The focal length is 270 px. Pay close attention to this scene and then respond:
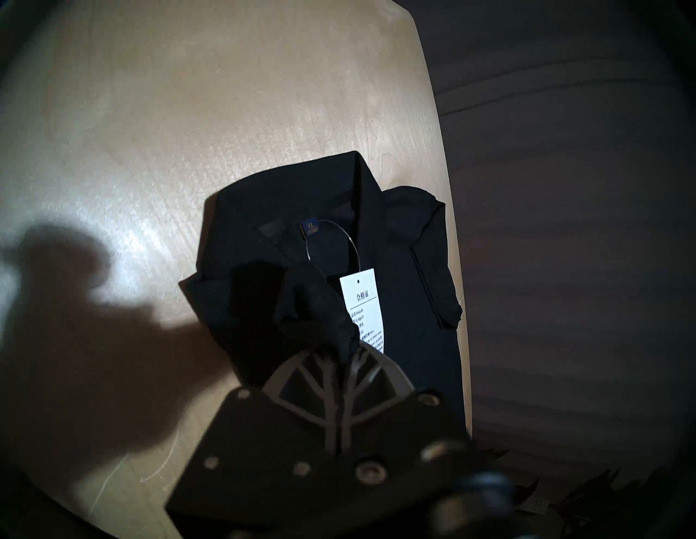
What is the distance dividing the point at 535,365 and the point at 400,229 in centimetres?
107.6

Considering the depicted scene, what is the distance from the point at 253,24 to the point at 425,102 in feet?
0.961

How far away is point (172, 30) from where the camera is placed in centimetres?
11.9

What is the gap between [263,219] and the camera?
162 millimetres

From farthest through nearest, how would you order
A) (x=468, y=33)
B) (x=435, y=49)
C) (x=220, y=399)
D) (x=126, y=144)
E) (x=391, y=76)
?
(x=435, y=49) → (x=468, y=33) → (x=391, y=76) → (x=220, y=399) → (x=126, y=144)

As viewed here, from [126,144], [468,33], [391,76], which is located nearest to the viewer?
[126,144]

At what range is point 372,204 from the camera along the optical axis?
25.1 centimetres

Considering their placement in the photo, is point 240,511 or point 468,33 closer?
point 240,511

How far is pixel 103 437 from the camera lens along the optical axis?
103 mm

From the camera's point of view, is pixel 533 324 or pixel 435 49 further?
pixel 533 324

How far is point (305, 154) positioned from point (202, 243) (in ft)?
0.348

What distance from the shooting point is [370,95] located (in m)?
0.266

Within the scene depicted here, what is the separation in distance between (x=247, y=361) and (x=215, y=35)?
0.678 ft

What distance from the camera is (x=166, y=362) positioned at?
131 mm

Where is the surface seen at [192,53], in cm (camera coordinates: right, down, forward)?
(-9.0, -12.8, 13.1)

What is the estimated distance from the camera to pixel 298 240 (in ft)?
0.632

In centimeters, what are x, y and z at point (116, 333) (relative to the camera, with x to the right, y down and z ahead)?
(-11.1, 3.2, 11.3)

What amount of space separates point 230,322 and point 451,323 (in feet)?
1.162

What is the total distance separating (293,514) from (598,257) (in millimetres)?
1082

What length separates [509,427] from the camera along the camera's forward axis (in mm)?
1149

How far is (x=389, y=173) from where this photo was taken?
0.966ft

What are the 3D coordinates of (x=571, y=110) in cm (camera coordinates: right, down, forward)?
(66.5, -46.1, 62.1)

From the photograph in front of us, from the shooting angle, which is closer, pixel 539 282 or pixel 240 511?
pixel 240 511
